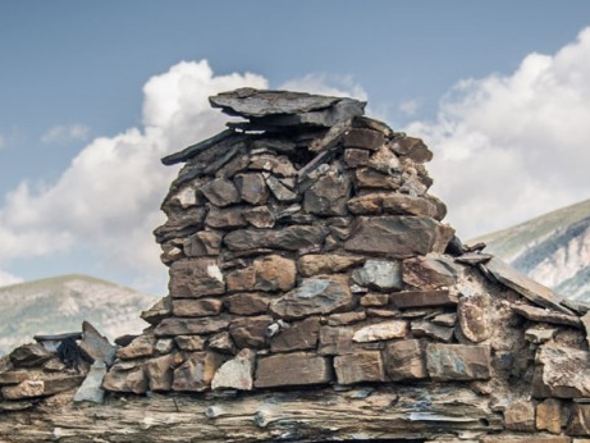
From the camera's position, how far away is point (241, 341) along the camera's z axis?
19.0ft

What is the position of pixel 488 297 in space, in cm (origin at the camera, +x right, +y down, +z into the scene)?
(102, 40, 564)

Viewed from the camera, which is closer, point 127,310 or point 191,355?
point 191,355

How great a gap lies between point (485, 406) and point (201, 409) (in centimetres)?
153

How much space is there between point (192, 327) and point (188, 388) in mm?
346

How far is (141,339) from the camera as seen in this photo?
19.4 ft

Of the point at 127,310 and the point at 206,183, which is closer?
the point at 206,183

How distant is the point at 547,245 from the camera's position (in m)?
22.9

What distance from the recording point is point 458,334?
5.48 metres

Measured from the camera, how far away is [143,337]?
5941 millimetres

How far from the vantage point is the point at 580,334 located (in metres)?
5.40

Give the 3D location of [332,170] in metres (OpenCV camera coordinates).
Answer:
(0.20, -0.27, 5.85)

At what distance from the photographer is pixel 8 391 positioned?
596cm

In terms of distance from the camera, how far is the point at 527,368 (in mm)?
5432

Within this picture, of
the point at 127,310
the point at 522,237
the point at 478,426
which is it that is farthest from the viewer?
the point at 127,310

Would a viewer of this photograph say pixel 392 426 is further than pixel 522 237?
No

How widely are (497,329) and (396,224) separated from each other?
2.53ft

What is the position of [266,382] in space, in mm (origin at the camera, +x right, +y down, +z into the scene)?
(-150, 853, 5636)

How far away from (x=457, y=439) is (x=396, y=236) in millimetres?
1122

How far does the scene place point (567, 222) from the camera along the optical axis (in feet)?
76.2

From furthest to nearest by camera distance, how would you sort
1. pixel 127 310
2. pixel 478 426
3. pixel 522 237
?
pixel 127 310
pixel 522 237
pixel 478 426

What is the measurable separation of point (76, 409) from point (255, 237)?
1.38 meters

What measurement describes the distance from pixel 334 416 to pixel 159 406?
100 cm
